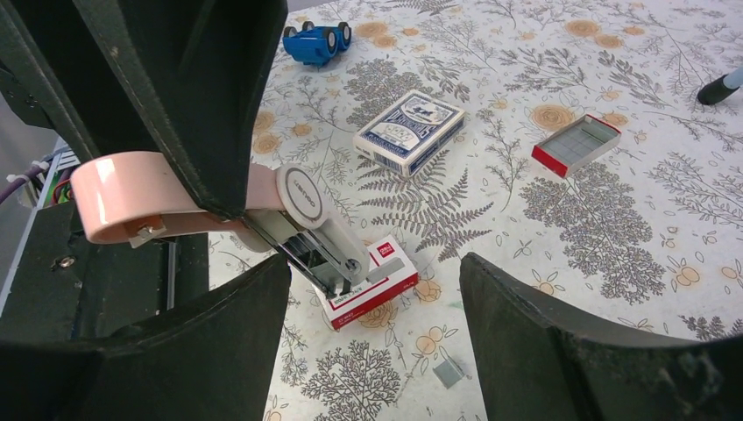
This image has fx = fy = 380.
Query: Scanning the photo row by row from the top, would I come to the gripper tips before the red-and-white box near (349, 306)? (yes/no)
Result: Yes.
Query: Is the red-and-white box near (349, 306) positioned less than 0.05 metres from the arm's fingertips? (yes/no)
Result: No.
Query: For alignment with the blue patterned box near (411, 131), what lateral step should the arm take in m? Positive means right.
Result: 0.033
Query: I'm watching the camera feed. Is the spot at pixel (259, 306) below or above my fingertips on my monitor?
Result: Below.
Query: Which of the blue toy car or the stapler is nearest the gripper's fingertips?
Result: stapler
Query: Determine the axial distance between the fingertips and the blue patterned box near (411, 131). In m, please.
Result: 0.197
